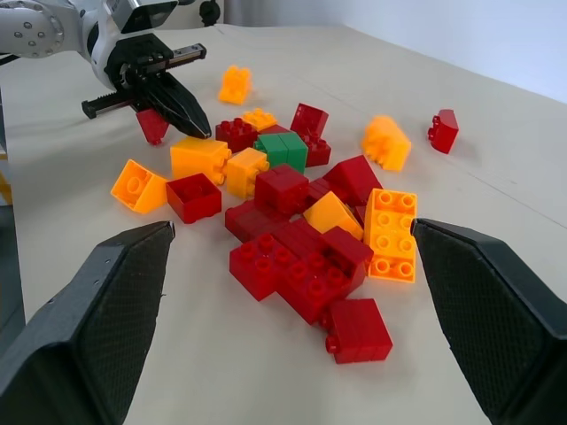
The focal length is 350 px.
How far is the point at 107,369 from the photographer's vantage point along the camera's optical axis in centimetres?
6.2

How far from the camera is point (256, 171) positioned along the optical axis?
282mm

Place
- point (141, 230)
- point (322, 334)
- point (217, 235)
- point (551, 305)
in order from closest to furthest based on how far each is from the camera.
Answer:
point (551, 305) → point (141, 230) → point (322, 334) → point (217, 235)

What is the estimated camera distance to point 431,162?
0.38 meters

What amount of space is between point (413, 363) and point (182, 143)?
0.23 m

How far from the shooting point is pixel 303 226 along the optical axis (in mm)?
247

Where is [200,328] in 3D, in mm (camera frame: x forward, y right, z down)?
(197, -44, 67)

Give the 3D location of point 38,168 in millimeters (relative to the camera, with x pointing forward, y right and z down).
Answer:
(299, -207, -36)

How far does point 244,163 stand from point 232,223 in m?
0.06

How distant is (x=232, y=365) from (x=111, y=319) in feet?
0.44

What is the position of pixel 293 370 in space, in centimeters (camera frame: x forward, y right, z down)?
(18.3, 0.8, 8.5)

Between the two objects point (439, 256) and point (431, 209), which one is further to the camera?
point (431, 209)

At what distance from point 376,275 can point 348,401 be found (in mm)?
83

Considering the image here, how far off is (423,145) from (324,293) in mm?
280

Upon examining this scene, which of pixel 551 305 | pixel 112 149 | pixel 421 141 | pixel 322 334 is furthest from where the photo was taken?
pixel 421 141

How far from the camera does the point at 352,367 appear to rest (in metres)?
0.19

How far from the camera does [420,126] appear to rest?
447 millimetres

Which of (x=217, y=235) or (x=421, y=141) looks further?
(x=421, y=141)

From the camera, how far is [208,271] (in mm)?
231

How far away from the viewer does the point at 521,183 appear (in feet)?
1.16

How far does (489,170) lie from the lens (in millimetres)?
372

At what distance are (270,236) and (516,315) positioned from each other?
6.81 inches
